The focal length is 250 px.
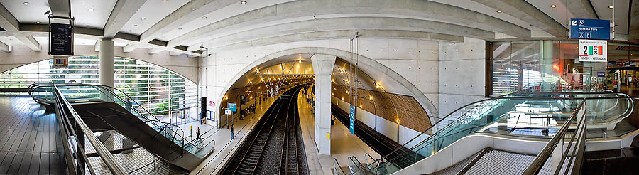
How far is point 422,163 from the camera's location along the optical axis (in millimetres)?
7352

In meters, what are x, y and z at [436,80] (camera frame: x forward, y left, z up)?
(13.06, -6.06, 0.35)

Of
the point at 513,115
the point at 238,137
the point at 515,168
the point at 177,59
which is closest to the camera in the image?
the point at 515,168

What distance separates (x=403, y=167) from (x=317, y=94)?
657 cm

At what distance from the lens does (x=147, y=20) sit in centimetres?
925

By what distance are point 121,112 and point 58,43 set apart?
263 cm

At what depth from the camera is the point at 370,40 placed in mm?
12969

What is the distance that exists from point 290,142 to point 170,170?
24.1ft

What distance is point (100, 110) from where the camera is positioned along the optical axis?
8508 mm

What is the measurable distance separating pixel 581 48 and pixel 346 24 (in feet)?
22.1

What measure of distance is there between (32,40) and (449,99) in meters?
21.4

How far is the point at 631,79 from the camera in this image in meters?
18.4

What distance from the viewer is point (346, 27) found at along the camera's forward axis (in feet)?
31.0

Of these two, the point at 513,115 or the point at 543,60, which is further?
the point at 543,60

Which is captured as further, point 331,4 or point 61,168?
point 331,4

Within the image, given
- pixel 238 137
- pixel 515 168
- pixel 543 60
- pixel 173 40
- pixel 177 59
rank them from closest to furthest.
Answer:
1. pixel 515 168
2. pixel 543 60
3. pixel 173 40
4. pixel 238 137
5. pixel 177 59

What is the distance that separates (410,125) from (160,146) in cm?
1291

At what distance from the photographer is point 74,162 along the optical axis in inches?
61.3

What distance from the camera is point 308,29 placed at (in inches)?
390

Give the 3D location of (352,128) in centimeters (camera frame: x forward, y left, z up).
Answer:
(1271, -167, -206)

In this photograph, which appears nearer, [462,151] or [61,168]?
[61,168]

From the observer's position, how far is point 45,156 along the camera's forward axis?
107 inches

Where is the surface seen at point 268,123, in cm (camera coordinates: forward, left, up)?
(2209, 452, -315)
